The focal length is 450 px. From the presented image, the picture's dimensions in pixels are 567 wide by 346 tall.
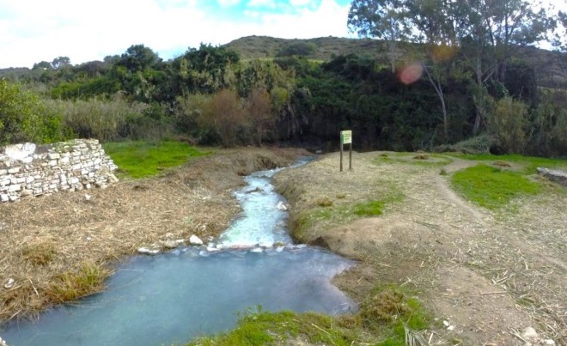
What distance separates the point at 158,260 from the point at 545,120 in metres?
26.0

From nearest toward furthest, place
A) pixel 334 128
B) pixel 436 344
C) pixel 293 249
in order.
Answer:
pixel 436 344 < pixel 293 249 < pixel 334 128

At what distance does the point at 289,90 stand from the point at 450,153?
14823 millimetres

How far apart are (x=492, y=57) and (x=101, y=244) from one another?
2934 centimetres

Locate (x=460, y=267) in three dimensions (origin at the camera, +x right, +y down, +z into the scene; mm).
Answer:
(3704, 1983, 9352)

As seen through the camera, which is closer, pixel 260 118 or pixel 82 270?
pixel 82 270

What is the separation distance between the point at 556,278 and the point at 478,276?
1476 millimetres

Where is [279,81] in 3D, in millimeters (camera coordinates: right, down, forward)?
(-321, -7559, 37000)

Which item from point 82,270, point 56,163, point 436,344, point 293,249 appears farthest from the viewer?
point 56,163

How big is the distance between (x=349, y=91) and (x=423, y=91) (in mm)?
6288

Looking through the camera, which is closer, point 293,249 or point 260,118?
point 293,249

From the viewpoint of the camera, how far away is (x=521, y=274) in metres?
8.92

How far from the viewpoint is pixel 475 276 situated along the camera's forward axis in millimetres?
8883

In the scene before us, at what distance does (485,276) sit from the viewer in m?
8.91

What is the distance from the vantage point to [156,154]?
79.7ft

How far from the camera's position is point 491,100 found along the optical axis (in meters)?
29.5

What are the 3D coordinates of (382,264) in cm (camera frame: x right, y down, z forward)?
(222, 204, 998)

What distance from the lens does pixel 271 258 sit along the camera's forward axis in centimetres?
1090

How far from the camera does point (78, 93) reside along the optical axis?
41219 mm

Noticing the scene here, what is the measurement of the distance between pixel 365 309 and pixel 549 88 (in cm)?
3423

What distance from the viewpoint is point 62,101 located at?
2973 centimetres

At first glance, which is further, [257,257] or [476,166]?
[476,166]

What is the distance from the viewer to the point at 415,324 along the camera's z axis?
23.7ft
